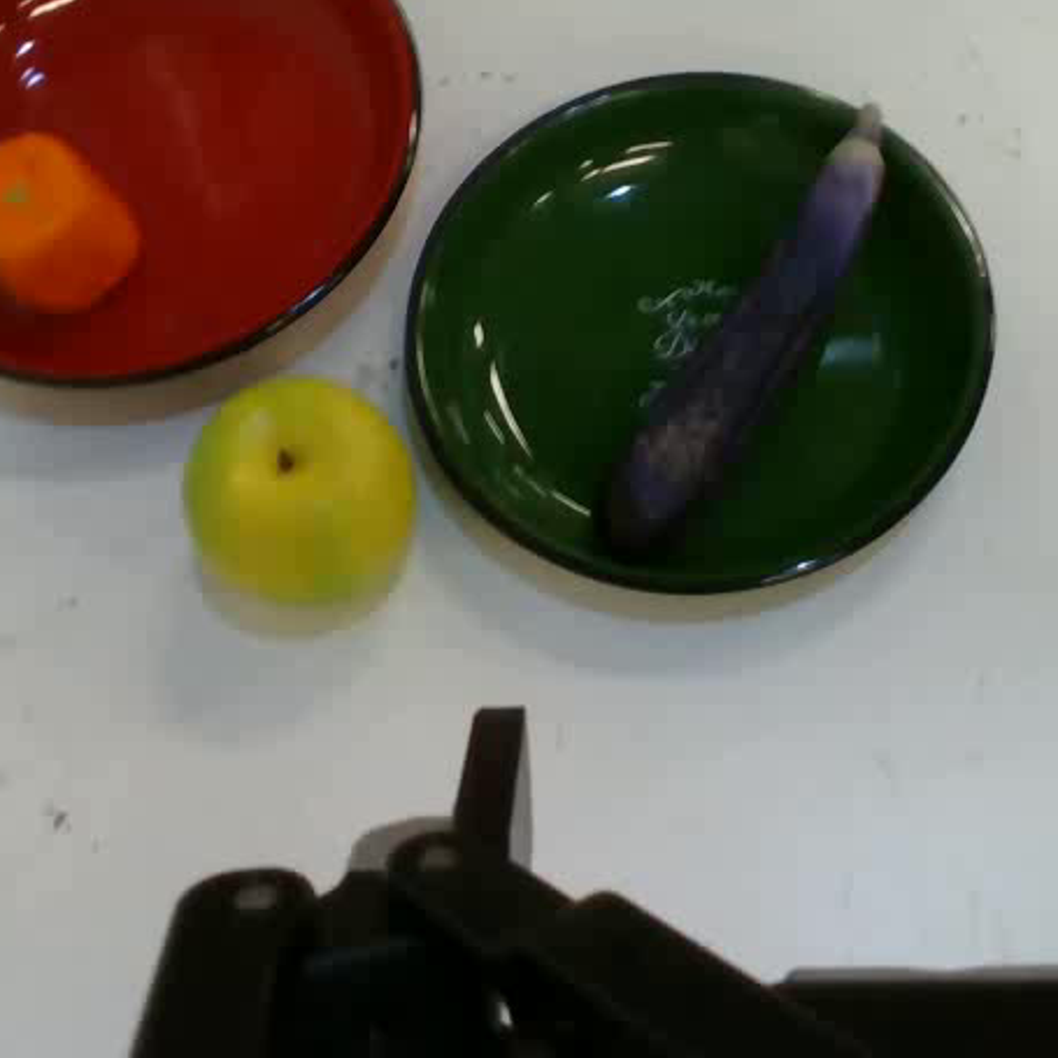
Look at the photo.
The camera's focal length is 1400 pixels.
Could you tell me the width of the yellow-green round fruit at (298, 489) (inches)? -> About 3.1 inches across.
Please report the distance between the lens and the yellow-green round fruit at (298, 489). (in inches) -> The yellow-green round fruit at (298, 489) sits about 19.2 inches away.
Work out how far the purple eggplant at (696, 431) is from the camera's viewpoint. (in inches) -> Its depth is about 20.1 inches.
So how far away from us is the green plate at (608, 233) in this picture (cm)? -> 59.1 centimeters or so.
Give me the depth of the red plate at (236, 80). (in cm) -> Around 63.2 centimeters.
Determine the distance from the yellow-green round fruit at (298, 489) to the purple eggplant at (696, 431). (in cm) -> That's roughly 14.4 centimeters.
